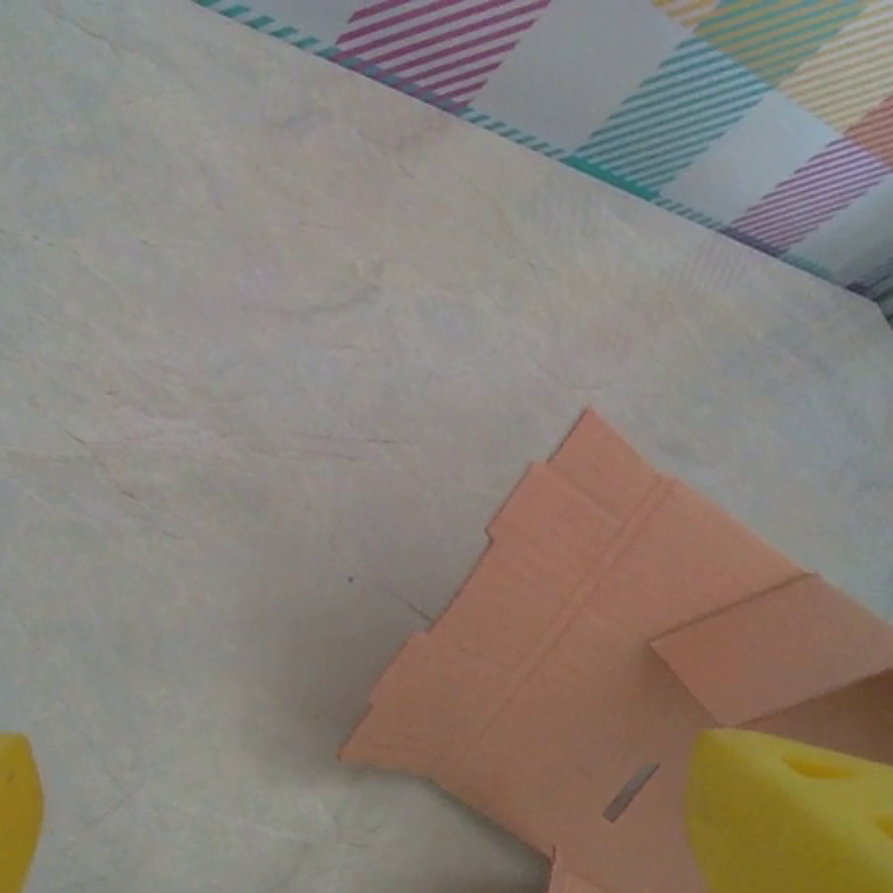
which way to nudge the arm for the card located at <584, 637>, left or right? right
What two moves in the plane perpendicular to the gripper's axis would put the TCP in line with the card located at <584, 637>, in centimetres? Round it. right by 5 cm, down by 4 cm
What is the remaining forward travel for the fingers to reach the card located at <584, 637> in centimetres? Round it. 8 cm
